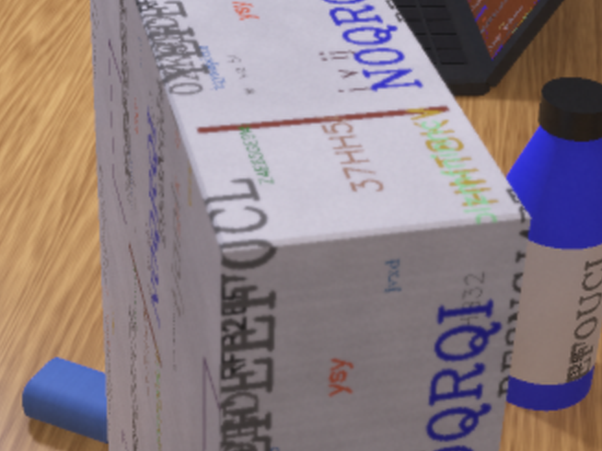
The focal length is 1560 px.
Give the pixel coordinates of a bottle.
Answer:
(564,243)

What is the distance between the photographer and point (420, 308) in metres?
0.287

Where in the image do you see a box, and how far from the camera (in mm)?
(286,273), 275 mm

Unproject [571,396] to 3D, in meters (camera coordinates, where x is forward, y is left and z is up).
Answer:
(0.681, -0.119, -0.075)

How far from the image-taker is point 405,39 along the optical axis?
1.103 feet

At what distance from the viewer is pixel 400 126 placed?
30.5 centimetres

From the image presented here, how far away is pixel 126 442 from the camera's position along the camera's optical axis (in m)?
0.476

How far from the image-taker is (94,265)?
2.498 feet

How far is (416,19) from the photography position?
96.7cm

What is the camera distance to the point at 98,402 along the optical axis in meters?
0.651

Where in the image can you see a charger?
(69,398)

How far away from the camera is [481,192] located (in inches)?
11.28
